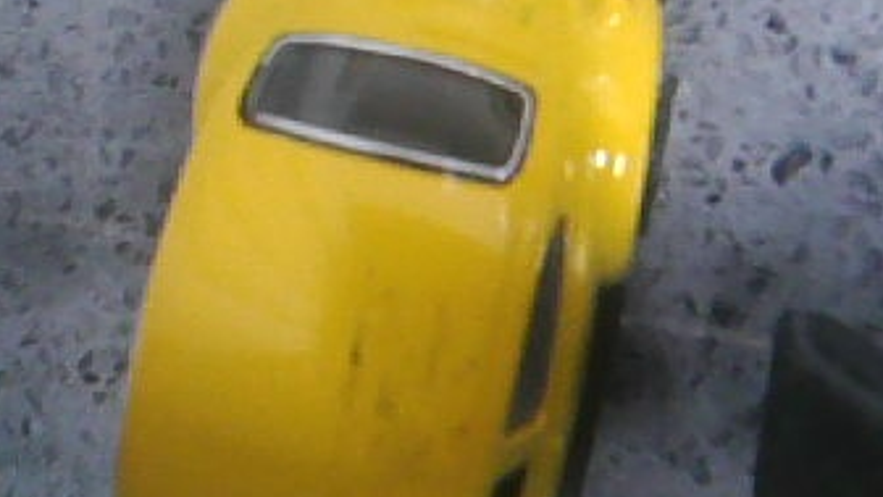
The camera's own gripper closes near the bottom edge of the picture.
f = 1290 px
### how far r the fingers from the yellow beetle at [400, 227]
1.0 in

